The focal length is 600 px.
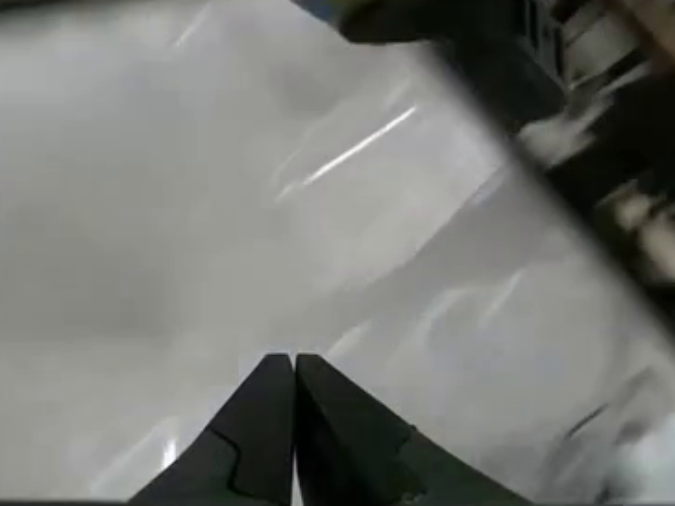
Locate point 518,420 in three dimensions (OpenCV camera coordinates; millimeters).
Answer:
(131, 124, 462)

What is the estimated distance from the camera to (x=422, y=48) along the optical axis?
68.4 cm

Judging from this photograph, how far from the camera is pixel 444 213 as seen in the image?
546 mm

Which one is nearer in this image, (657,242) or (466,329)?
(466,329)

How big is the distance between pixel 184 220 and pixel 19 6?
180 mm

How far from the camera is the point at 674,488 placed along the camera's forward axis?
12.88 inches

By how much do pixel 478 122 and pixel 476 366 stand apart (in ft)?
0.999

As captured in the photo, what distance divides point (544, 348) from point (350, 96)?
274mm

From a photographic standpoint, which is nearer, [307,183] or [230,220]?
[230,220]

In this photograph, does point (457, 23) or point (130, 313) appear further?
point (130, 313)

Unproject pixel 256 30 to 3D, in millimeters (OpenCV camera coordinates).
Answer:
(-72, -191, 518)

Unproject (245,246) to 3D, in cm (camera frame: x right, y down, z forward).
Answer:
(-6.1, -0.4, 38.7)

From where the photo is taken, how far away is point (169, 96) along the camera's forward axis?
1.359ft

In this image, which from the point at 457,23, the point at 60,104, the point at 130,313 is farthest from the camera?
the point at 60,104

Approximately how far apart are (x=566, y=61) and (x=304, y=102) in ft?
0.969

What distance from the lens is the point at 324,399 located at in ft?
0.279

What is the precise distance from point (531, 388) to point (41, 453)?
0.373 metres

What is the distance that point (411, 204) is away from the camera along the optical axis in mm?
522

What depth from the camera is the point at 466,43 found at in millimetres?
228

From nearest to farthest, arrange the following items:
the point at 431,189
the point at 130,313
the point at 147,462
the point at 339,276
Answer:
the point at 147,462 < the point at 130,313 < the point at 339,276 < the point at 431,189

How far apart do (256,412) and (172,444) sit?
0.238m

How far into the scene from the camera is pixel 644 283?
683 millimetres

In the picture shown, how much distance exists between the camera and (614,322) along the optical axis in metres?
0.624
